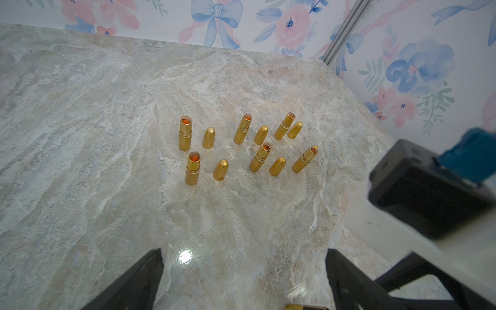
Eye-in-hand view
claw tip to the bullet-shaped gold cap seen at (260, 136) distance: 26.3 centimeters
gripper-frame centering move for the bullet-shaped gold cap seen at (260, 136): right 3.2 centimeters / down 3.2 centimeters
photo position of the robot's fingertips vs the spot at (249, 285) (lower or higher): higher
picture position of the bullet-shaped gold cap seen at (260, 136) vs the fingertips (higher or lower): higher
